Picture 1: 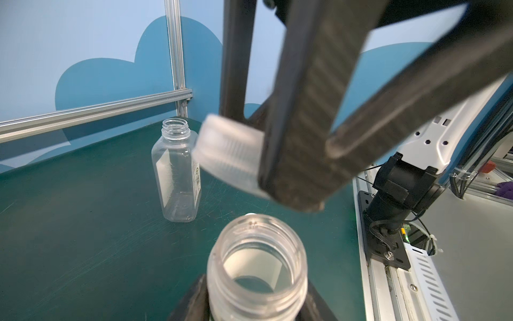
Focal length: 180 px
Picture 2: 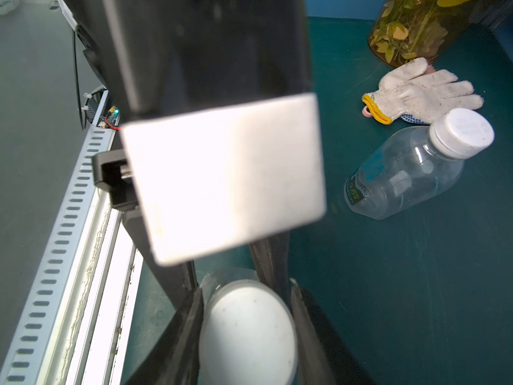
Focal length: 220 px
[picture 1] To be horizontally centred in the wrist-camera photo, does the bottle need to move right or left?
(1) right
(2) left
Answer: (1) right
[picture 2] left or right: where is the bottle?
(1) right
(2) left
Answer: (1) right
